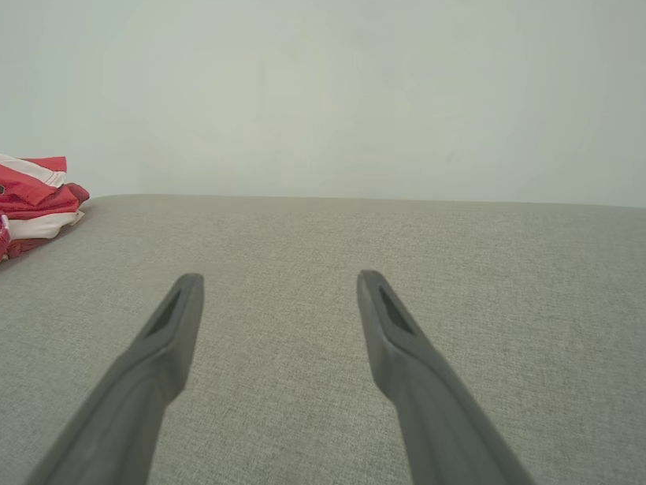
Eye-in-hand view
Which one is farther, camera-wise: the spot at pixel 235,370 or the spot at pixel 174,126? The spot at pixel 174,126.
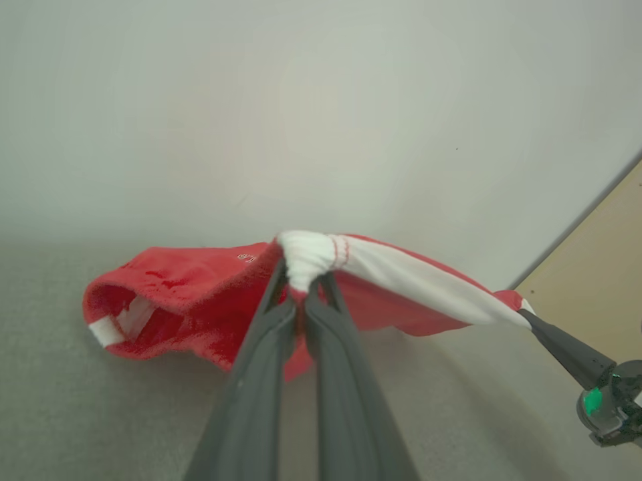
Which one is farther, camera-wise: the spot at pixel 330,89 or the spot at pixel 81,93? The spot at pixel 330,89.
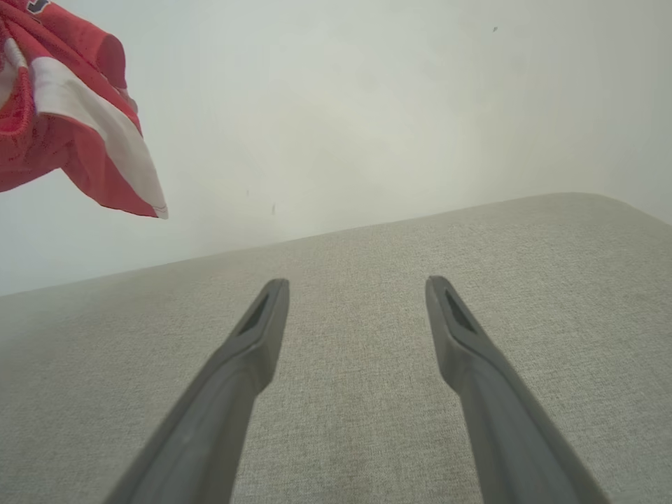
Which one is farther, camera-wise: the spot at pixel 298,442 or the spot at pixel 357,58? The spot at pixel 357,58.
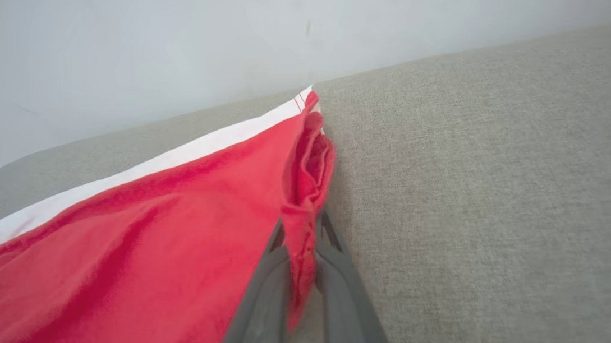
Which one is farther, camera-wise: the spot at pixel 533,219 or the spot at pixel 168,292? The spot at pixel 168,292.
